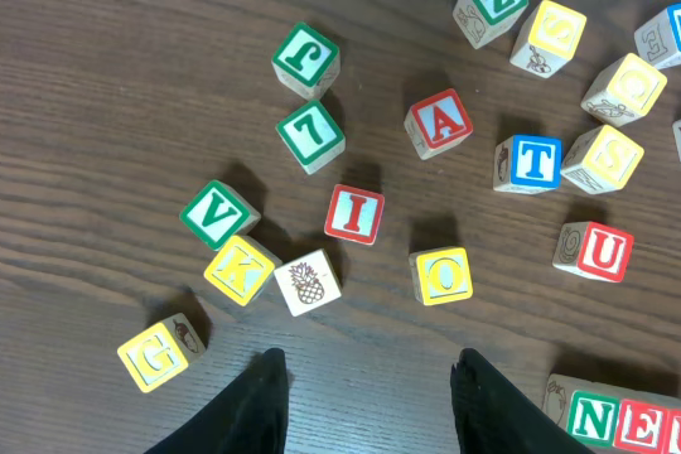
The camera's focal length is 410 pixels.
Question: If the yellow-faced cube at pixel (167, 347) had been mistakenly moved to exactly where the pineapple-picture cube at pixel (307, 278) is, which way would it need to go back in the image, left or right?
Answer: left

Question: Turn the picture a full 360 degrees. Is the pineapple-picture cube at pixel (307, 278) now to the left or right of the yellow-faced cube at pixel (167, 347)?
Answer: right

